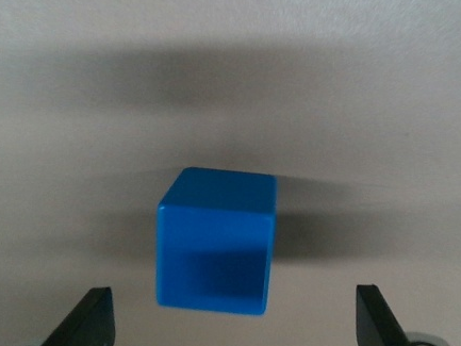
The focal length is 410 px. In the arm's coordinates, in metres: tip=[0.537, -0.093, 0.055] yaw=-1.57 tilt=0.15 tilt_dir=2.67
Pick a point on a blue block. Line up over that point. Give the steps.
Blue block: at (215, 214)
Spot straight below the gripper: (240, 265)
Gap right in the image ≈ -0.010 m
Gap up in the image ≈ 0.024 m
Image right, in the arm's axes = (cos(yaw), sin(yaw)) = (cos(-1.57), sin(-1.57)) = (0.001, -1.000)
Image up, in the arm's axes = (-sin(yaw), cos(yaw)) = (1.000, 0.001)
Move = gap right × image right + gap up × image up = -0.010 × (0.001, -1.000) + 0.024 × (1.000, 0.001) = (0.024, 0.010) m
New position = tip + move = (0.537, -0.093) + (0.024, 0.010) = (0.561, -0.083) m
Length of the move = √(0.024² + 0.010²) = 0.026 m
Lined up before moving (within 0.02 m)? 0.026 ≥ 0.02, so no
